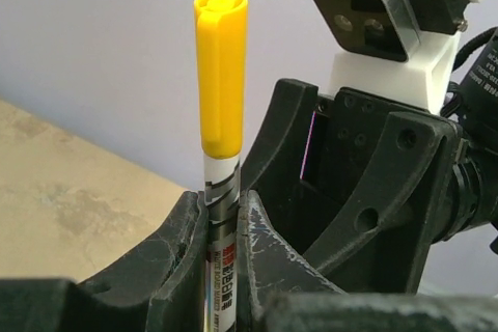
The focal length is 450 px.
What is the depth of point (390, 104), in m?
0.185
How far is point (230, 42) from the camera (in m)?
0.108
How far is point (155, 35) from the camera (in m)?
0.672
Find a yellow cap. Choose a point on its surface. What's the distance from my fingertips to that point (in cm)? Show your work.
Where the fingertips would meet: pixel (225, 198), depth ~ 14.8 cm
Yellow cap: pixel (221, 4), depth ~ 10.6 cm
Ahead = object depth - fingertip depth = 10.6 - 14.8 = -4.2 cm
Right of the fingertips ~ 0.1 cm
Down from the fingertips ~ -5.3 cm
Total distance = sqrt(ahead**2 + right**2 + down**2) = sqrt((-4.2)**2 + 0.1**2 + (-5.3)**2) = 6.8 cm
